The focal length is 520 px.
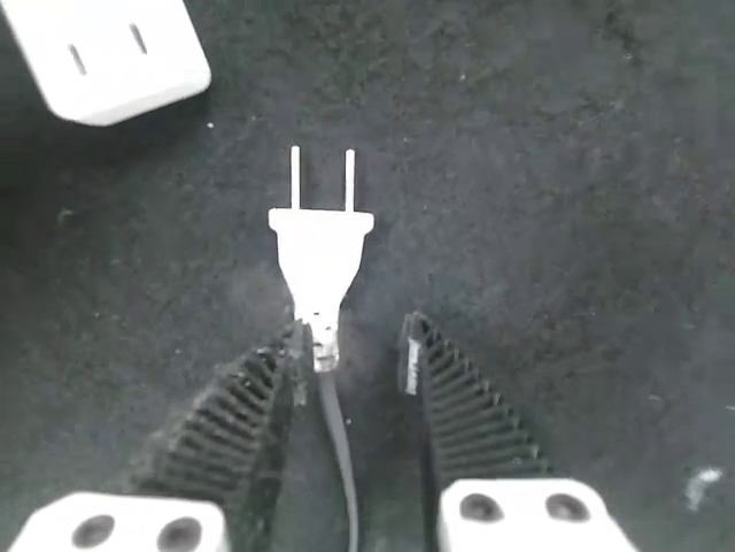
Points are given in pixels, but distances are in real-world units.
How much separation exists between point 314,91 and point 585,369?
104 millimetres

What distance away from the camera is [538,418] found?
0.15m

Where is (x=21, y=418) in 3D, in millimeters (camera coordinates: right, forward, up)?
(-86, 133, -38)

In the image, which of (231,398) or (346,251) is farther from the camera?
(346,251)

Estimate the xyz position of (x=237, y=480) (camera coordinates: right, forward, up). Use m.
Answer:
(-0.020, 0.083, -0.033)

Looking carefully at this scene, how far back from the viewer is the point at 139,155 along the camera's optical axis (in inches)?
4.80

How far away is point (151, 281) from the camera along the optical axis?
5.06 inches

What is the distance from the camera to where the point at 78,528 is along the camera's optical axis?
0.07 metres

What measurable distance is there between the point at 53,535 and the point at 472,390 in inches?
2.78

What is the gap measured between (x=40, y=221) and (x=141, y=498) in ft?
0.26

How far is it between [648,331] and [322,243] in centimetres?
9.5

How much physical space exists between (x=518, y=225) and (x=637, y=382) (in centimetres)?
5.9

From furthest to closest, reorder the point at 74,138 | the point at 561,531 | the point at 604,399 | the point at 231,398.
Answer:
the point at 604,399 → the point at 74,138 → the point at 231,398 → the point at 561,531

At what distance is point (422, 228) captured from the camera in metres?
0.13

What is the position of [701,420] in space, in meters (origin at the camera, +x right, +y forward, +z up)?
(0.099, 0.153, -0.044)

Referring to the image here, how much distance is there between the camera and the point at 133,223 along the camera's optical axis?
12.5cm

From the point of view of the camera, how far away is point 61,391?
0.433ft

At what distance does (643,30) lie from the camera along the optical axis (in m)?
0.13

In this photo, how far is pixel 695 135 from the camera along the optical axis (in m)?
0.13

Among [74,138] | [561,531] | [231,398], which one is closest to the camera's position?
[561,531]

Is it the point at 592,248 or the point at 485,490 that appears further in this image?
the point at 592,248

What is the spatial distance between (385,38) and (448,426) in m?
0.09
